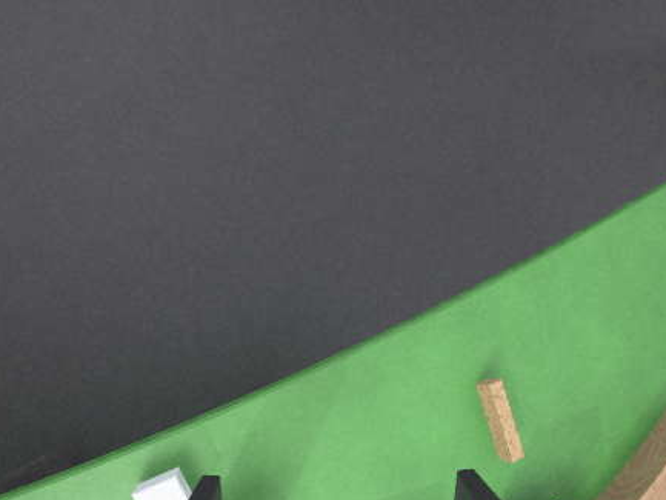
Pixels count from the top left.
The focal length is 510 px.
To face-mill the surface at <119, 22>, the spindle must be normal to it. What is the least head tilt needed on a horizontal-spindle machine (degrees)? 90°
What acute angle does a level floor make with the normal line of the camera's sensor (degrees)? 71°
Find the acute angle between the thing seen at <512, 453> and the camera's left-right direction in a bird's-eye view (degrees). 70°
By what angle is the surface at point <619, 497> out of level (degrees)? 90°
